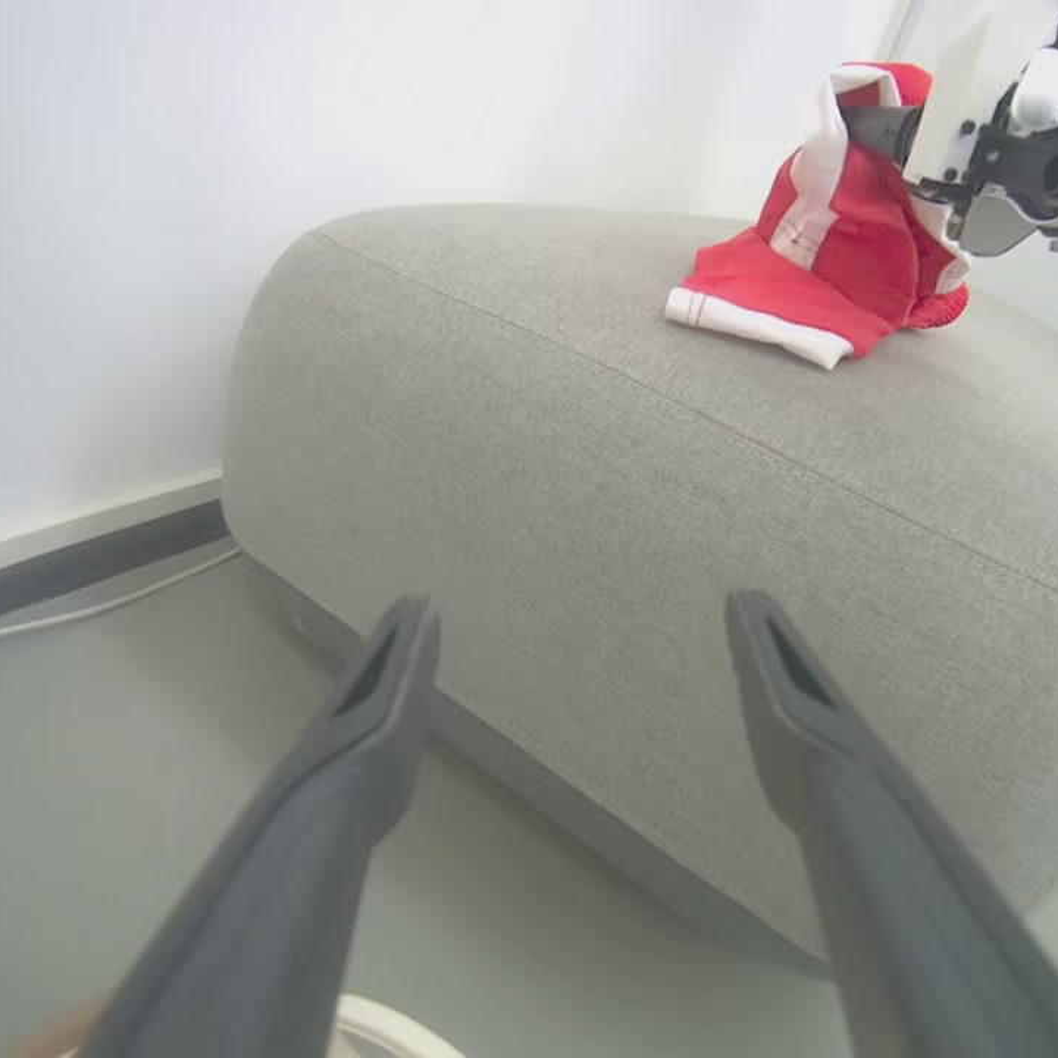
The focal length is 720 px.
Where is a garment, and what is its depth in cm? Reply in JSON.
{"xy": [839, 274], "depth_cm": 39.2}
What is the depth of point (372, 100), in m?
0.589
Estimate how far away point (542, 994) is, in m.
0.399
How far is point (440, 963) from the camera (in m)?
0.392
